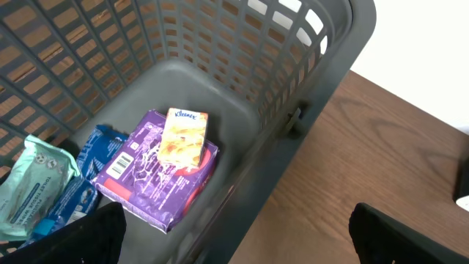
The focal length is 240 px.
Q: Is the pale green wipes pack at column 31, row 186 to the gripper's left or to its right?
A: left
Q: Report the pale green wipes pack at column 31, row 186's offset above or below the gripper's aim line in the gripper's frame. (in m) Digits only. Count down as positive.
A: 0.117
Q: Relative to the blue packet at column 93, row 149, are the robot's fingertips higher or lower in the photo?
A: lower
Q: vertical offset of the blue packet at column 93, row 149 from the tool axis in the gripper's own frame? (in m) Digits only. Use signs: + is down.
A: 0.099
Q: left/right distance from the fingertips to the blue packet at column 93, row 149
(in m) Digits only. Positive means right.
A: -0.204
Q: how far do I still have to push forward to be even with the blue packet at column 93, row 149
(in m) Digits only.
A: 0.222
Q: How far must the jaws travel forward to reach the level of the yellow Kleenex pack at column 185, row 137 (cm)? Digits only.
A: 20.3
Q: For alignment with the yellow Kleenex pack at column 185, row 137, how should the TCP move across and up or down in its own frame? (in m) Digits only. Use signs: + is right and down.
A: [-0.065, 0.070]
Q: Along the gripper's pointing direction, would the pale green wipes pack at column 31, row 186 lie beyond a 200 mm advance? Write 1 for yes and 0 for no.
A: 0
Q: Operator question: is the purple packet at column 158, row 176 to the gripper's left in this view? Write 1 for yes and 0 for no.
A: 1
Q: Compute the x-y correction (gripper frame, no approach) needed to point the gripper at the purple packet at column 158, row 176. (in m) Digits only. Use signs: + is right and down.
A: [-0.100, 0.114]
